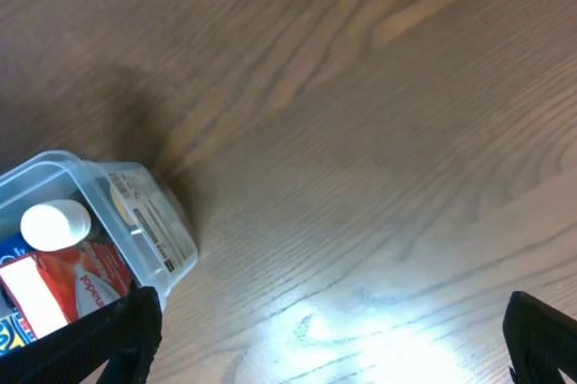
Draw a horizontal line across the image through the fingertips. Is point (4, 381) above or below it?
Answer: below
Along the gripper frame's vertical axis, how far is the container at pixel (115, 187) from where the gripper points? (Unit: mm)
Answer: 29 mm down
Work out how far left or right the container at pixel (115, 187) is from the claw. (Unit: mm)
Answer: 156 mm left
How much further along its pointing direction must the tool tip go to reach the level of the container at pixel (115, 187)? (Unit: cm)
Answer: approximately 15.3 cm
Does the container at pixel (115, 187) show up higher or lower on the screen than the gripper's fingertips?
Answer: higher
